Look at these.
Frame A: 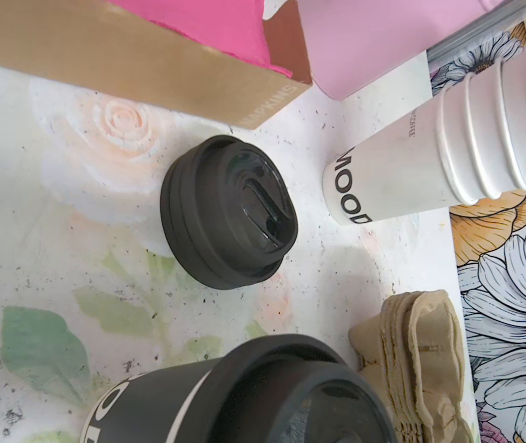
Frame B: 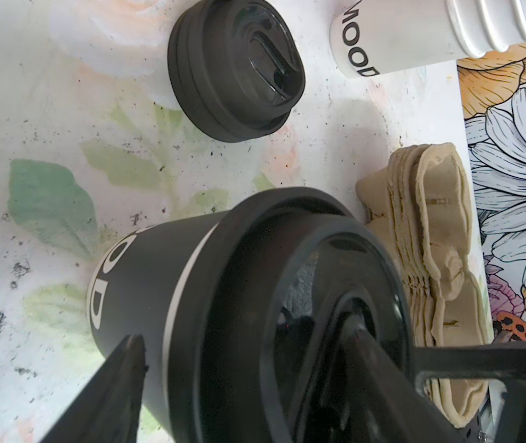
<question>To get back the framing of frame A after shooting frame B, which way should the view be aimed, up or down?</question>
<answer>up</answer>
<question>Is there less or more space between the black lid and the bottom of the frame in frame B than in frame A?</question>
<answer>more</answer>
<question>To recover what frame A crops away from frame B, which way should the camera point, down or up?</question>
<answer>down</answer>
